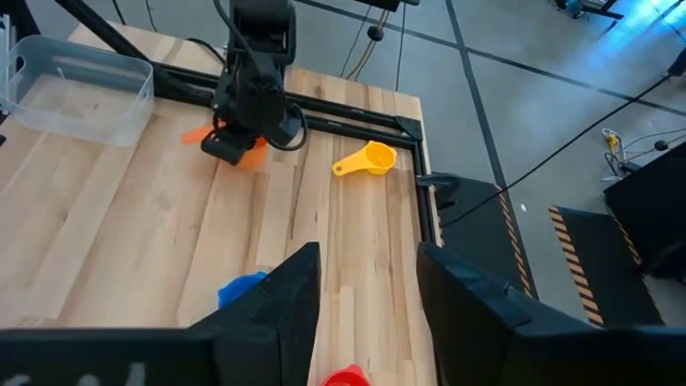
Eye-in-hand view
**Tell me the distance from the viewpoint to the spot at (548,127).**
Approximately 9.1 feet

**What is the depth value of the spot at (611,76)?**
Approximately 11.8 feet

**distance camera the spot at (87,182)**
Approximately 1.8 feet

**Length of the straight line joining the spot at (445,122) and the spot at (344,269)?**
Approximately 6.8 feet

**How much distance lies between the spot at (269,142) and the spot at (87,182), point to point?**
Approximately 1.0 feet

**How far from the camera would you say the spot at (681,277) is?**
Approximately 6.9 feet

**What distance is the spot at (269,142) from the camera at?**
Approximately 1.7 feet

